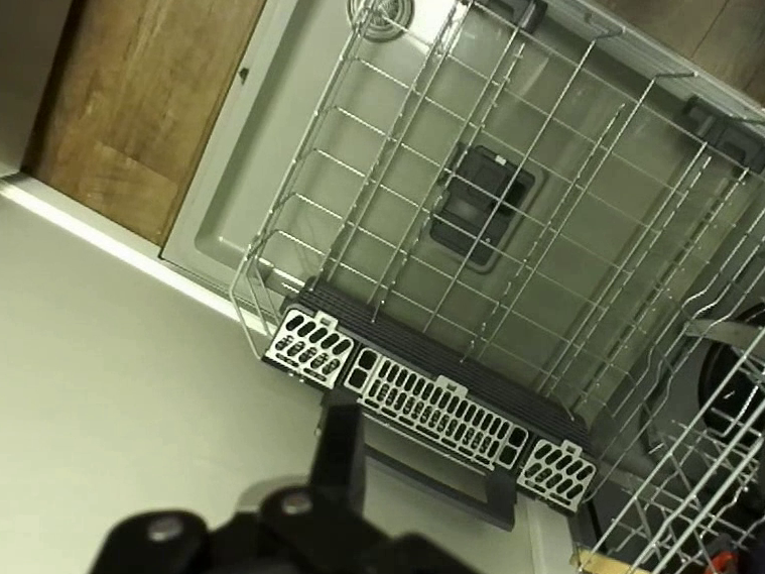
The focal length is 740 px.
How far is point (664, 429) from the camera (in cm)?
114.1
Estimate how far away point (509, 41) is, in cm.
95.8
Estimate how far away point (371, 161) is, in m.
1.029
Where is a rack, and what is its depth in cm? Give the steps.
Location: (544, 200)
Edge pixels: (311, 119), (687, 322)
Span in pixels = √((687 - 311)² + (322 - 119)²) = 427 px
Physical span ≈ 60.8 cm
Depth = focal length × physical span / span in pixels = 740 × 60.8 / 427 = 105.4 cm
